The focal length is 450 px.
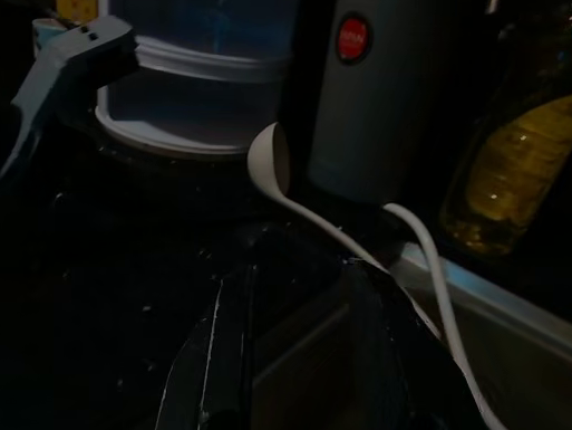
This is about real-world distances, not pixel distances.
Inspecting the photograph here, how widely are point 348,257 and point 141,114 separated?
11.53 inches

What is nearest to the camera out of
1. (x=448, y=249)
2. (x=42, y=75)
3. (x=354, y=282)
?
(x=354, y=282)

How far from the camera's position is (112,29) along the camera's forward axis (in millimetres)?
280

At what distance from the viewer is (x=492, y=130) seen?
421 mm

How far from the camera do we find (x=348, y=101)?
41.9cm

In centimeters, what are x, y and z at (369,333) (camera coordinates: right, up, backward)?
(1.6, -2.3, -9.0)

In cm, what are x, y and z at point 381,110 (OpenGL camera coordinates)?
(8.7, 9.6, -41.1)

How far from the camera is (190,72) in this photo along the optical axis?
435mm

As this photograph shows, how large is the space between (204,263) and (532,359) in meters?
0.282

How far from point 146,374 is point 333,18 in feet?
1.151

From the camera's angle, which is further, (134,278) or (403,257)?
(403,257)

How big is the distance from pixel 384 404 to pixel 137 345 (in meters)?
0.195

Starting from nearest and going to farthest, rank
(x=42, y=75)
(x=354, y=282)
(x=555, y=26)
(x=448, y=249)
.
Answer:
(x=354, y=282) → (x=42, y=75) → (x=555, y=26) → (x=448, y=249)

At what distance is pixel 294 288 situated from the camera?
321 mm

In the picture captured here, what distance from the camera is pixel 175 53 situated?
1.419ft

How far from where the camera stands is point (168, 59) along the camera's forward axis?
1.423ft

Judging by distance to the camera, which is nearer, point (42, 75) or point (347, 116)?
point (42, 75)

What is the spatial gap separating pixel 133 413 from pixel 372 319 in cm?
16.7

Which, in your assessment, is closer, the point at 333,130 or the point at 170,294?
the point at 170,294

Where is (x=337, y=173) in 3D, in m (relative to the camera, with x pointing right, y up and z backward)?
(0.050, 0.042, -0.448)

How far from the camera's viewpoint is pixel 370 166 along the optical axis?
436 millimetres

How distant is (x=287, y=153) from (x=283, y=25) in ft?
0.567

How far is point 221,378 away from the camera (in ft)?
0.233
